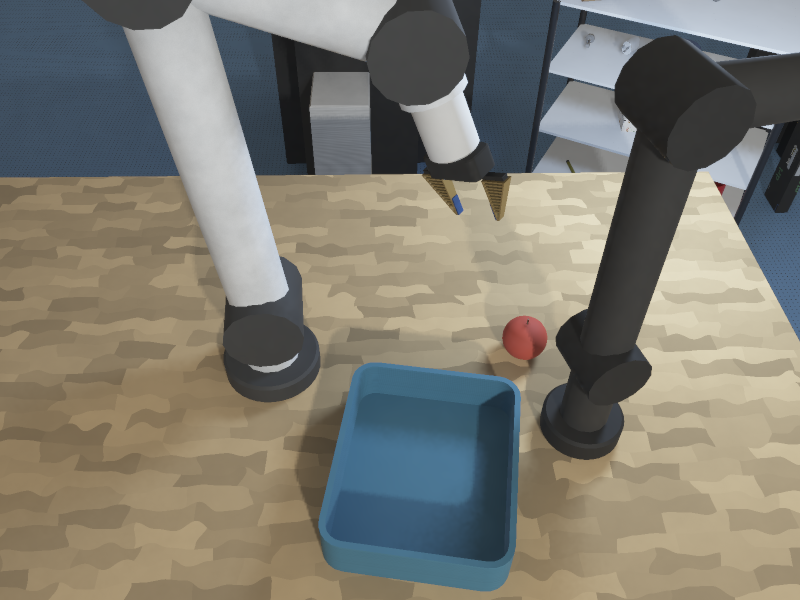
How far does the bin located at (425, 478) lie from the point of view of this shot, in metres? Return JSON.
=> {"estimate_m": 0.948}
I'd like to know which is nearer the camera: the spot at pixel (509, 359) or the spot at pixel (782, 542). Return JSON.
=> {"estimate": "spot at pixel (782, 542)"}
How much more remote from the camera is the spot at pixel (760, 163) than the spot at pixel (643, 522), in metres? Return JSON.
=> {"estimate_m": 0.792}
